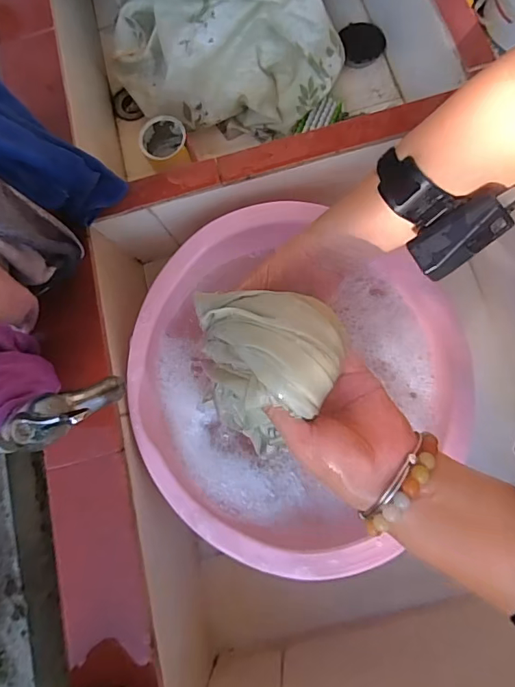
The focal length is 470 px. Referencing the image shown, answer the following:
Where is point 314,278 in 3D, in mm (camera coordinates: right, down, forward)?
(52, -65, 428)

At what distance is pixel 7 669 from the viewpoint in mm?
1256

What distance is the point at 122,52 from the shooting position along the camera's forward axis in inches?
25.36

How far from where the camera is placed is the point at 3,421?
0.982ft

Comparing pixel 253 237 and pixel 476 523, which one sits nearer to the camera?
pixel 476 523

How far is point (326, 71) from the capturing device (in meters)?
0.59

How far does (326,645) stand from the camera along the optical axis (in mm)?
594

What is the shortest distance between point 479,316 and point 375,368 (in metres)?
0.14

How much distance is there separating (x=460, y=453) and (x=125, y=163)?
603 millimetres

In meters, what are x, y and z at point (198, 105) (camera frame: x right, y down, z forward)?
(-0.088, -0.355, 0.630)

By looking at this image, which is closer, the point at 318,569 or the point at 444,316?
the point at 318,569

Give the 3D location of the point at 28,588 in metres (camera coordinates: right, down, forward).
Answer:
(-0.588, 0.594, 1.313)

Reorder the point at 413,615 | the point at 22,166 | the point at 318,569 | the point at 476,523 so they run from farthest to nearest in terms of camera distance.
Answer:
the point at 413,615 > the point at 318,569 > the point at 22,166 > the point at 476,523

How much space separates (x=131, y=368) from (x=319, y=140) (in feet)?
1.06

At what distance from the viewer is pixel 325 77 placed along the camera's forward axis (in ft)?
1.92

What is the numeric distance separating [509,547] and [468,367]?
24.7 centimetres

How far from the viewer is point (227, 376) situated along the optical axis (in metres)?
0.35

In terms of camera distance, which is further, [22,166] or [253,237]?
[253,237]

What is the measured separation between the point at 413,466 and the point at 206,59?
1.857 ft

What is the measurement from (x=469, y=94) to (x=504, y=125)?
3.2 centimetres

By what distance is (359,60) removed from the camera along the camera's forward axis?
660 millimetres

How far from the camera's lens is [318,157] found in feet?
1.61

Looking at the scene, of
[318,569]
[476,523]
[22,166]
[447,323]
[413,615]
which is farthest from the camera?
[413,615]
